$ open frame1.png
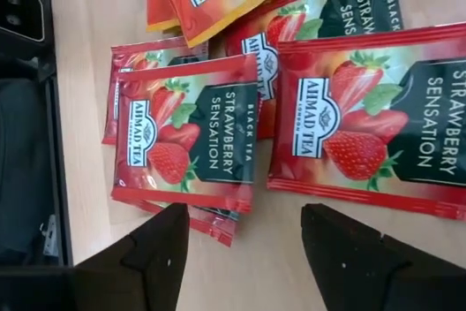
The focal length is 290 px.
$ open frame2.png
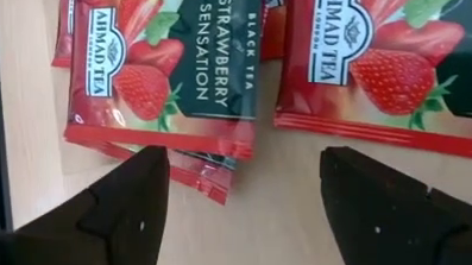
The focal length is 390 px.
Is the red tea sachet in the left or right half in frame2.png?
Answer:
right
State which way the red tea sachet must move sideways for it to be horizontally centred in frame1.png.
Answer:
left
